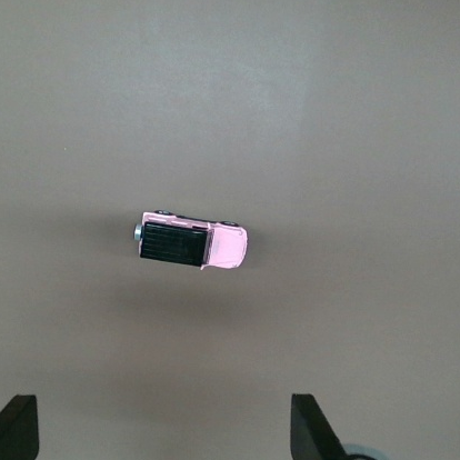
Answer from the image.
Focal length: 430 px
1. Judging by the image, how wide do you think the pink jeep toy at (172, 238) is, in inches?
2.0 in
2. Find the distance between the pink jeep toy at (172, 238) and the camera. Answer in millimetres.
477 mm
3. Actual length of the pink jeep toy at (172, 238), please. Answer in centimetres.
13.0 cm
